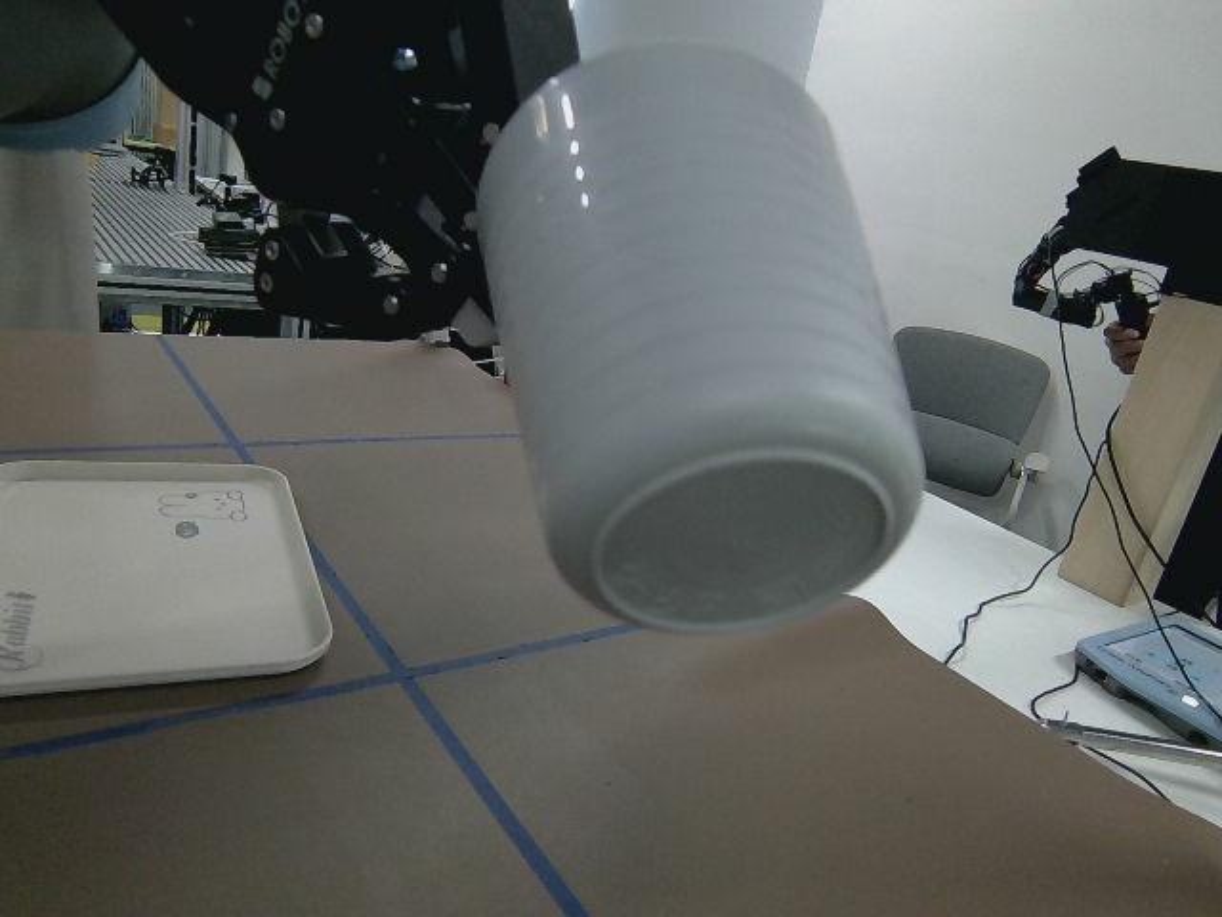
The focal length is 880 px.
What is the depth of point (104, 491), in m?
0.702
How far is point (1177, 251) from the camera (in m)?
1.074
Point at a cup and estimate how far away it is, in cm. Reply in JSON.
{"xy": [722, 453], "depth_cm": 13.7}
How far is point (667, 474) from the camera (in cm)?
13.9
